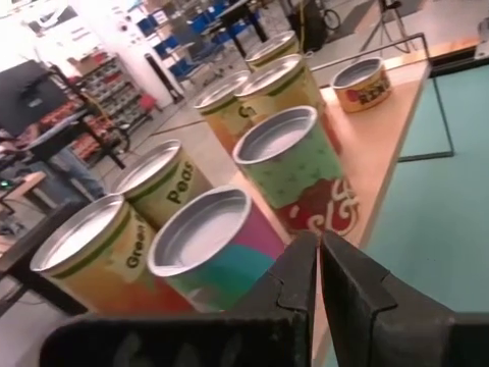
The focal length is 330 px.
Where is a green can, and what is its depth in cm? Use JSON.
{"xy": [285, 157], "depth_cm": 20.0}
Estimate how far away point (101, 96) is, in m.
4.84
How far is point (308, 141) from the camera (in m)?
0.20
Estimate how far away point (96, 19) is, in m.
4.76
